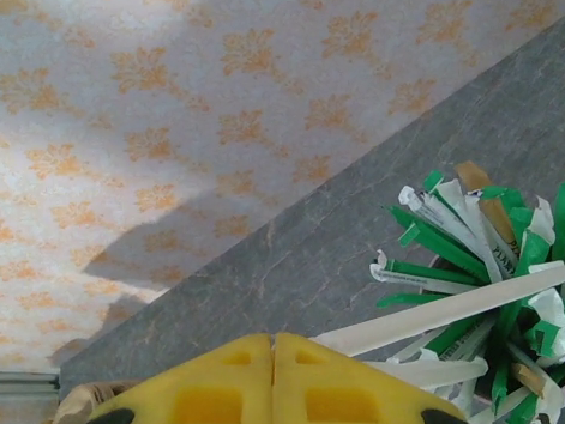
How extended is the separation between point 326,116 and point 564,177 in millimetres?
233

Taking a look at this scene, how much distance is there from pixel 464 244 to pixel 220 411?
0.848ft

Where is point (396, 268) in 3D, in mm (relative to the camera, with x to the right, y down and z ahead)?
(69, 34, 289)

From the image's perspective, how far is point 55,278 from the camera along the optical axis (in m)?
0.64

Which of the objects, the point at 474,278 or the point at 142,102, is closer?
the point at 474,278

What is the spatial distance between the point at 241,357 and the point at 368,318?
0.45 meters

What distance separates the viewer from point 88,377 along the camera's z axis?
82.6cm

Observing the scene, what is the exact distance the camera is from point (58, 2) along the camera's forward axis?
32.7 centimetres

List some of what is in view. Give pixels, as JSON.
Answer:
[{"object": "straw", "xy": [463, 306]}]

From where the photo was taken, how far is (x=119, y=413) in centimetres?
6.4

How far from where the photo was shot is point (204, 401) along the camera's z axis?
73mm

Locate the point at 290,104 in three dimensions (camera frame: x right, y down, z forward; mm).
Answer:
(8, -110, 475)

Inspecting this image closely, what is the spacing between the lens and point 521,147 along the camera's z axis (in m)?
0.45

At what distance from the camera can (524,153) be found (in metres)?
0.45

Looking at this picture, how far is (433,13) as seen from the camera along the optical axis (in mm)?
420

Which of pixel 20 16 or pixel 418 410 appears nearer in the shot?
pixel 418 410

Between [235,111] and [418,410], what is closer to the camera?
[418,410]

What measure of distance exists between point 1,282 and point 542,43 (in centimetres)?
70.3
